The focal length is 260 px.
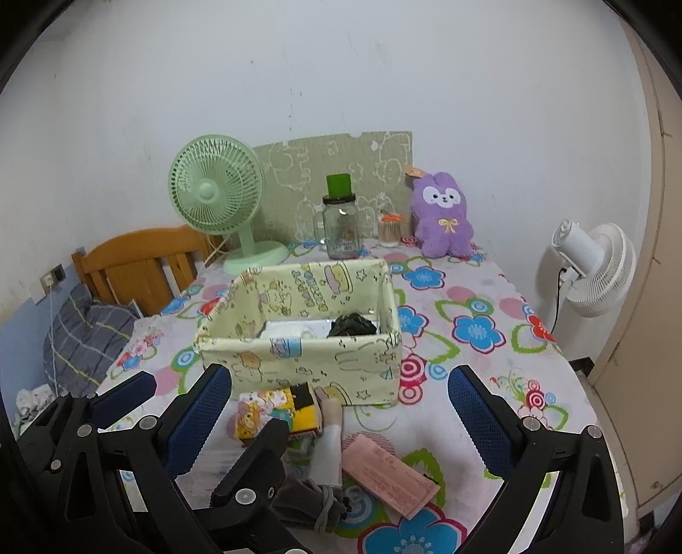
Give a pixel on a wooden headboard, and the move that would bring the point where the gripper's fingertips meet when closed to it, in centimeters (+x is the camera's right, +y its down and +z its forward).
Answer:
[141,256], offset (-72.7, -16.8, 63.1)

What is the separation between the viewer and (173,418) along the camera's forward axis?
2.68 inches

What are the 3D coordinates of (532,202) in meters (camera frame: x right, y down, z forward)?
(0.568, -0.263, 0.583)

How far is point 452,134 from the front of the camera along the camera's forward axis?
1.750ft

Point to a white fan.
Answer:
(593, 269)

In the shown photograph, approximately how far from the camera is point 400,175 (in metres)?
0.610

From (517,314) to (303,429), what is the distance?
359 millimetres

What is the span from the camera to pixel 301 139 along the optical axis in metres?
0.584

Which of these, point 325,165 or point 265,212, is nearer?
point 325,165

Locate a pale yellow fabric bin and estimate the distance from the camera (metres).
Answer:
(299, 356), 0.221 metres

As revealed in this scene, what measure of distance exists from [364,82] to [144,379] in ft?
2.297

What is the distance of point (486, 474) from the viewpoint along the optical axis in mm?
166

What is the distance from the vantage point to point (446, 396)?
253 mm

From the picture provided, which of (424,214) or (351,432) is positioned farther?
(424,214)

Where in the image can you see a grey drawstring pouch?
(307, 501)

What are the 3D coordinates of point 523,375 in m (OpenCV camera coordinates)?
(0.225, 0.102, 0.250)

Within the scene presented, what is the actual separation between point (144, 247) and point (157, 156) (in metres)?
0.327

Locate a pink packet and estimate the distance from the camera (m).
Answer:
[390, 473], 0.181 m

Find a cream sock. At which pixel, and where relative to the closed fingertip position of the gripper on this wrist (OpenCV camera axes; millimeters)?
(330, 443), offset (-8, 97, 76)

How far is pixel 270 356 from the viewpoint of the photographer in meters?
0.223

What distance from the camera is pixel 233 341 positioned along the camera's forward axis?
8.57 inches

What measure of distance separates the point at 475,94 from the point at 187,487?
0.909 m

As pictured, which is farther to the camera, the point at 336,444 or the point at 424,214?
the point at 424,214
